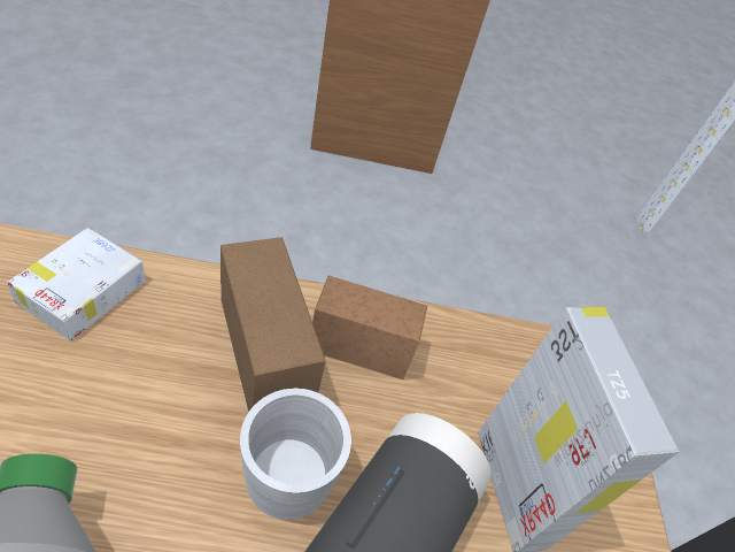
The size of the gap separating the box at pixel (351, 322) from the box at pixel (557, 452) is 2.1 inches.
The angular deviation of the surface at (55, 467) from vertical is 50 degrees.
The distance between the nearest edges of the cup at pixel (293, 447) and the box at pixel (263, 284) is 0.3 inches.
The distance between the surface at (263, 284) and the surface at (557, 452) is 6.6 inches.
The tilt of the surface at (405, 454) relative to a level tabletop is 30 degrees.
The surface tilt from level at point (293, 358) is 0 degrees.
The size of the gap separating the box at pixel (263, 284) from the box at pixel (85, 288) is 1.9 inches.
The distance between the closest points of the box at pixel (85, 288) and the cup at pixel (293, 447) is 4.8 inches.
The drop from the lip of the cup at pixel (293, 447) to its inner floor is 1.7 inches.
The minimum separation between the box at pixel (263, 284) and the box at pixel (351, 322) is 0.3 inches.
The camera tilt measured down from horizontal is 48 degrees.
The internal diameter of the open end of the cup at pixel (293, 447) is 1.7 inches.
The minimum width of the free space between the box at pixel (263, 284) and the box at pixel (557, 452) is 3.7 inches.
